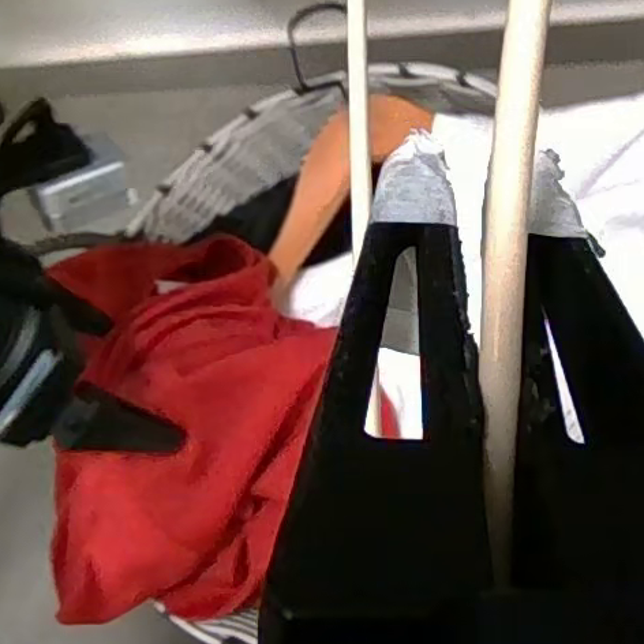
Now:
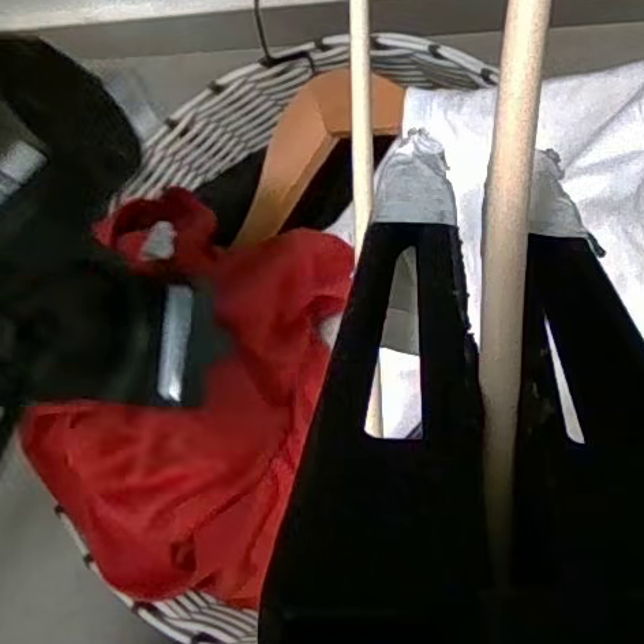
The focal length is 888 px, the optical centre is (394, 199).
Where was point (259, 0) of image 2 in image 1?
[293, 35]
